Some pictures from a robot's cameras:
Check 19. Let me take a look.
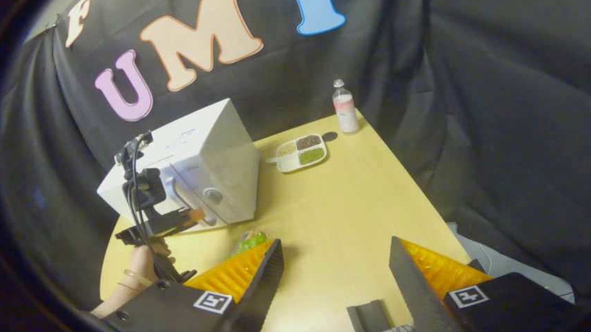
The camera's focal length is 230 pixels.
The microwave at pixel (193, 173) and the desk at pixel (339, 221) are 325 mm apart.
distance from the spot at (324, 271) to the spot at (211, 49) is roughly 759 mm
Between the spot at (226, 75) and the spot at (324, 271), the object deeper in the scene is the spot at (226, 75).
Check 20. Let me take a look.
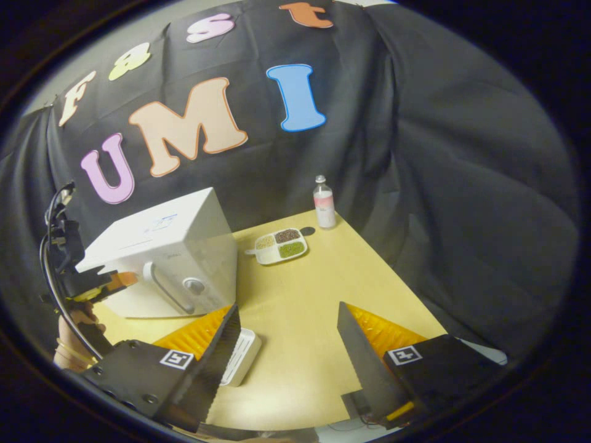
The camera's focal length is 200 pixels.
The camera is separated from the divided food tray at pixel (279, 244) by 619 mm.
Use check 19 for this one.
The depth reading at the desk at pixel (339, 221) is 458 mm.
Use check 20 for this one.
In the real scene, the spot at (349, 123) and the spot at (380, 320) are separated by 731 mm, point to point.
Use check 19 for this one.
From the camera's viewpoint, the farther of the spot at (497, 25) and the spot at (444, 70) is the spot at (444, 70).
